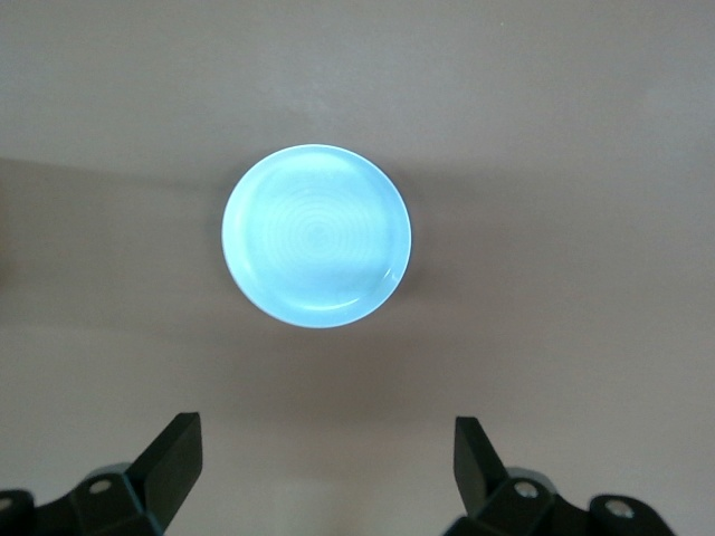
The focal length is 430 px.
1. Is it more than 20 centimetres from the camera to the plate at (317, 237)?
Yes.
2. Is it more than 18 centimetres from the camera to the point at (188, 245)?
Yes.
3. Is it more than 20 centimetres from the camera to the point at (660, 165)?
Yes.
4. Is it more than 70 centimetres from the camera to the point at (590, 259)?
No.
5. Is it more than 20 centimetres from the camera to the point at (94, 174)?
Yes.
